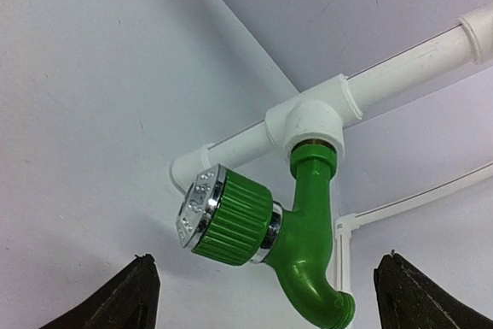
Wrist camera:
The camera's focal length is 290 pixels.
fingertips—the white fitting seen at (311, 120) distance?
9.9 centimetres
